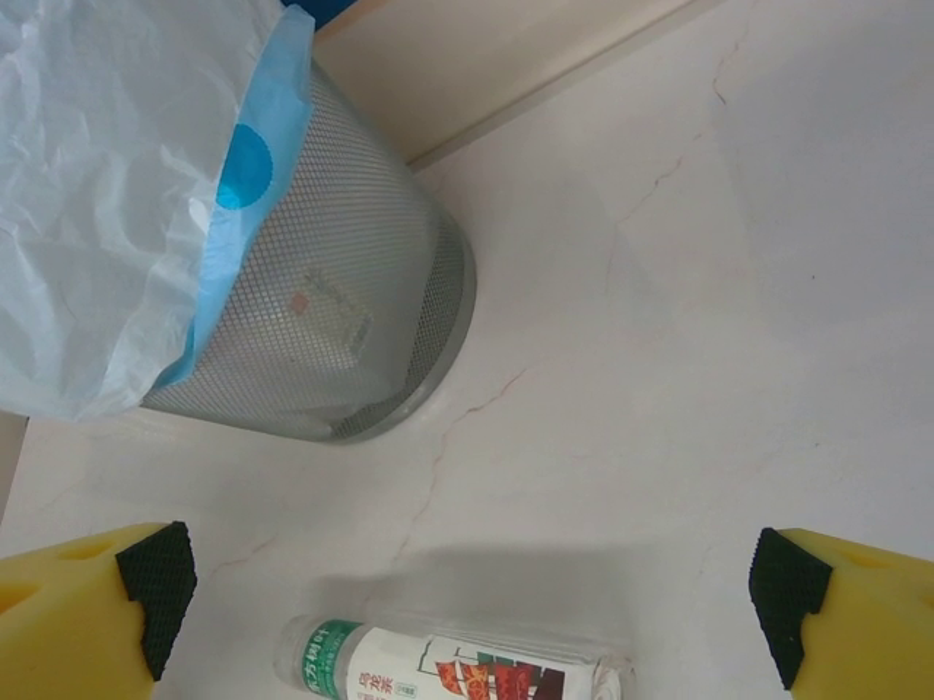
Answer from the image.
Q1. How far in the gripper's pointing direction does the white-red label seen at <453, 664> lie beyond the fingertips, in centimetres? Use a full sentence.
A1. The white-red label seen at <453, 664> lies ahead of the gripper tips, along the gripper axis, by 9.8 centimetres.

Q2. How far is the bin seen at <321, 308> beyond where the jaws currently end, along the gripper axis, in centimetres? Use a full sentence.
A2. Along the gripper's pointing direction, the bin seen at <321, 308> lies ahead of the fingertips by 21.9 centimetres.

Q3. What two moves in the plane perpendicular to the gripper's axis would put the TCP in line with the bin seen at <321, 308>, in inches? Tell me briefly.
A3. Move 3.2 inches left and 1.9 inches down.

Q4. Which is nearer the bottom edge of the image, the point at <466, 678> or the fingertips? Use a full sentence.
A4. The point at <466, 678> is nearer the bottom of the image than the fingertips.

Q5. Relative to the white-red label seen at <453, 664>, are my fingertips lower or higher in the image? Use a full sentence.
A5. In the image, the fingertips appear higher than the white-red label seen at <453, 664>.

